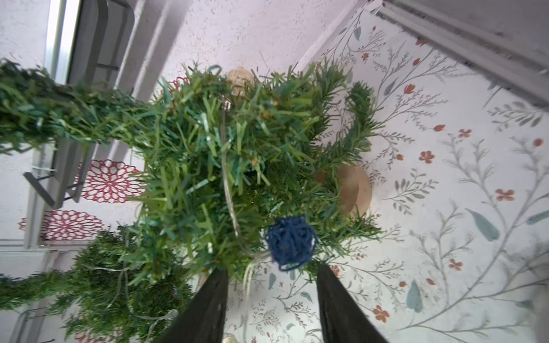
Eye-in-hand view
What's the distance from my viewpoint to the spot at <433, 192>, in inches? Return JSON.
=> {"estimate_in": 9.8}
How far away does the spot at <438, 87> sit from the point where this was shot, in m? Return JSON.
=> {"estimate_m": 0.271}
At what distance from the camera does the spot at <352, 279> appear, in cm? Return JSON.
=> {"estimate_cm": 29.6}
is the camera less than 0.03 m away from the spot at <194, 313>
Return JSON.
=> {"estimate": false}
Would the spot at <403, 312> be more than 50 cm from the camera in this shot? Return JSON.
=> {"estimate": false}
